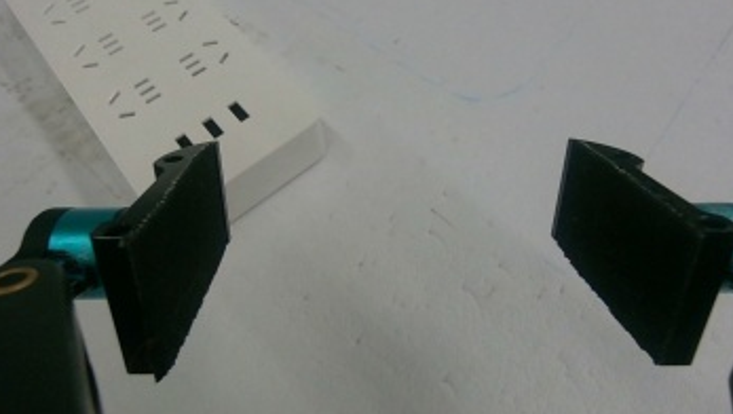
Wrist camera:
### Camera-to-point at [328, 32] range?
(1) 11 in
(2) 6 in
(1)

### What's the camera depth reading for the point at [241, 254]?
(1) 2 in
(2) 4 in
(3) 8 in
(3)

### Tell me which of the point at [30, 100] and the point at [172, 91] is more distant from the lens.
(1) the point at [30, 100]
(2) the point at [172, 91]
(1)

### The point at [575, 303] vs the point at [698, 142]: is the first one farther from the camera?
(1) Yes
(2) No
(2)

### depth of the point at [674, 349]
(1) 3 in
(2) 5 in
(1)

